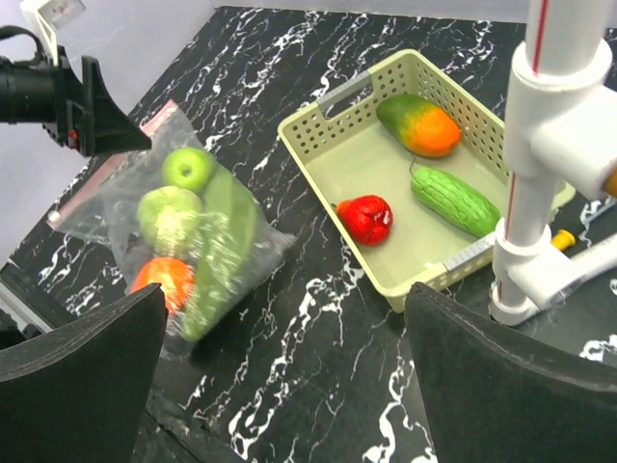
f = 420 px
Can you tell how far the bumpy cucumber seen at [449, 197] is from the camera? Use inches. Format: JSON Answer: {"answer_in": 18.3}
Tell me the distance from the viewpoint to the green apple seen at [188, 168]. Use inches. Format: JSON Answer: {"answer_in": 21.9}
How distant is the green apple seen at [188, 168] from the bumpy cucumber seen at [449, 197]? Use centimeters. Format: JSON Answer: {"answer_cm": 32.9}
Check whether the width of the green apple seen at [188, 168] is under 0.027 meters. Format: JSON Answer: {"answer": false}
